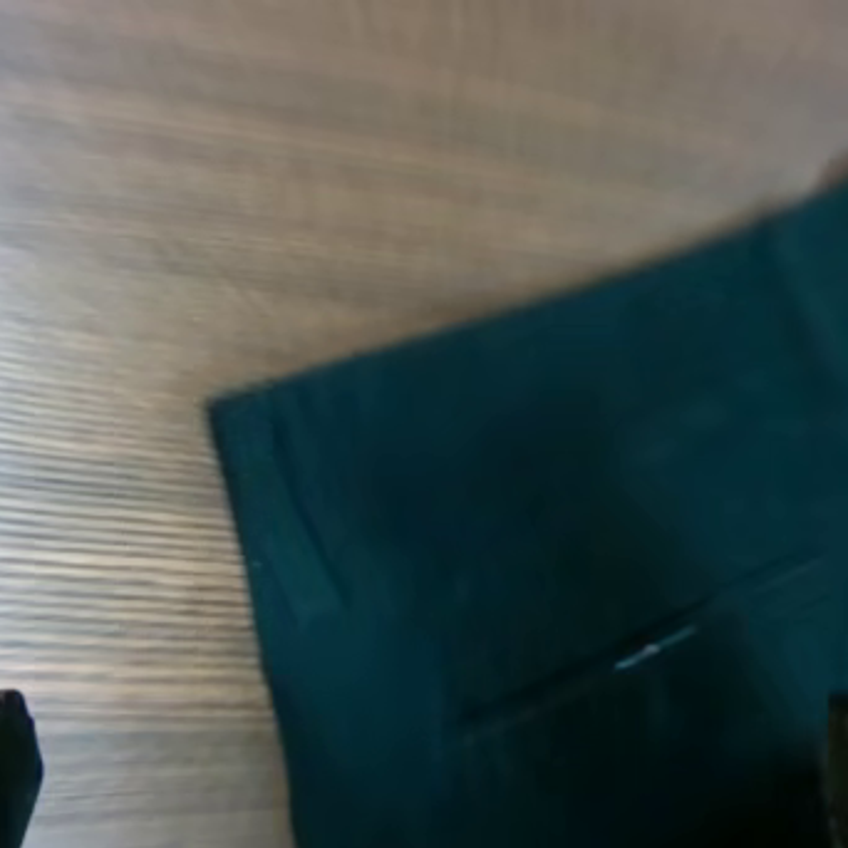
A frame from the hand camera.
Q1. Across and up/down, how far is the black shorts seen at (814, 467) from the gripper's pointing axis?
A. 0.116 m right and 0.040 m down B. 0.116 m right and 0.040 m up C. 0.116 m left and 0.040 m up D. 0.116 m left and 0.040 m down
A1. A.

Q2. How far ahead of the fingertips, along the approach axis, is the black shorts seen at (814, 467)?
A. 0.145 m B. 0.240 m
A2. A.

